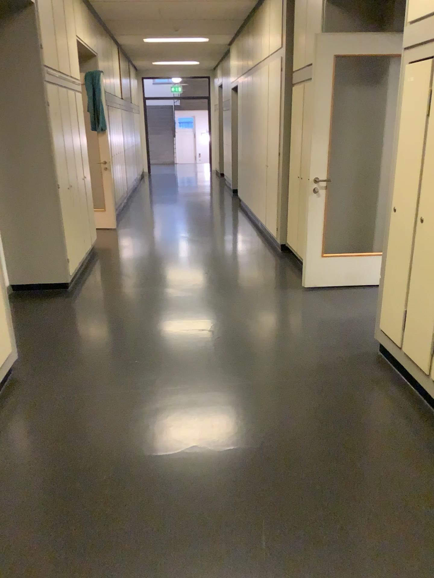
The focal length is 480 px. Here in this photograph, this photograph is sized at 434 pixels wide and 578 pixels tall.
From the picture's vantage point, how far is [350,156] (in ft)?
14.4

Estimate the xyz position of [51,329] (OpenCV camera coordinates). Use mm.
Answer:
(-1252, 359, 3652)

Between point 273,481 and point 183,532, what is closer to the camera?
point 183,532

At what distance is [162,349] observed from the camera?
10.9 ft

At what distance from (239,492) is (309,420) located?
63 centimetres

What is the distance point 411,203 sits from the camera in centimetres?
266

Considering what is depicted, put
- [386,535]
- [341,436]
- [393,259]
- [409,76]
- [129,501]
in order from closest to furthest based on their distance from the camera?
[386,535]
[129,501]
[341,436]
[409,76]
[393,259]

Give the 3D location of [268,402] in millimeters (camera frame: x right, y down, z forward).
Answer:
(294, 663, 2658)

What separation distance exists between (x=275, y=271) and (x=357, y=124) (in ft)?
5.19

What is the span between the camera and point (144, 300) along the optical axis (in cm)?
423

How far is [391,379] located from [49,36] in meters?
3.95

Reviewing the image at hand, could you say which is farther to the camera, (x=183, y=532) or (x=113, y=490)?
(x=113, y=490)

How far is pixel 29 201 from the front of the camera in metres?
4.30

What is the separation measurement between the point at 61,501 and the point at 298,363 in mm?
1642

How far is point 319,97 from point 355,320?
6.15 ft

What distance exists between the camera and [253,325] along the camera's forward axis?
3674mm

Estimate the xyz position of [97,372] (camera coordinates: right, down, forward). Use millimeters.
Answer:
(-751, 568, 3023)

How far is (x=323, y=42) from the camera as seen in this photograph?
3.84m

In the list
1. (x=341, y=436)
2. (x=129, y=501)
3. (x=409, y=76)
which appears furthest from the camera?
(x=409, y=76)

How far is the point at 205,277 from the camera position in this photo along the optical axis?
4750 mm

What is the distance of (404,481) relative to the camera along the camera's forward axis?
2.06 meters

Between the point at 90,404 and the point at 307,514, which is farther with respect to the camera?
the point at 90,404

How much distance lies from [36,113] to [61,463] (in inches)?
119
